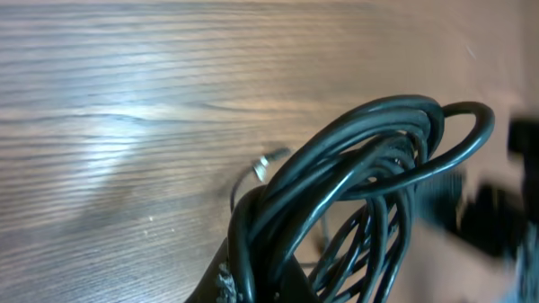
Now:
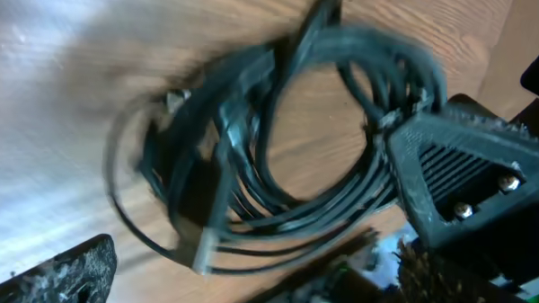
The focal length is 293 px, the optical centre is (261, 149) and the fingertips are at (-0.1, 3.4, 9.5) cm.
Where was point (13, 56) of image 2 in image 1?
[146, 231]
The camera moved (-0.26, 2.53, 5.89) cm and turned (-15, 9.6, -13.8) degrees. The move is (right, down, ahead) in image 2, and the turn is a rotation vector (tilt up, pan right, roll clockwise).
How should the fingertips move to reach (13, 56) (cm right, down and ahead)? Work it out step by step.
Same point in image 1: (146, 231)
Lens distortion: small
With the camera's turn undone = (146, 231) rotated by (15, -9.6, 13.8) degrees = (81, 119)
Shift in x = 81 - 13 = 68 px
Pixels from centre = 81 - 261 = -180 px
Depth = (focal length * move right - pixels from centre * move ahead) / shift = (293 * (-0.26) - (-180) * 5.89) / 68 = (-76.18 - (-1060.2)) / 68 = 984.02 / 68 = 14.5 cm
Right of the camera: about -12.5 cm
Down from the camera: about -4.7 cm
From the fingertips = (right, down, depth) - fingertips = (-12.5, -4.7, 14.5) - (-0.1, 3.4, 9.5) = (-12.4, -8.1, 5.0) cm
Would the fingertips close on that exact spot? no
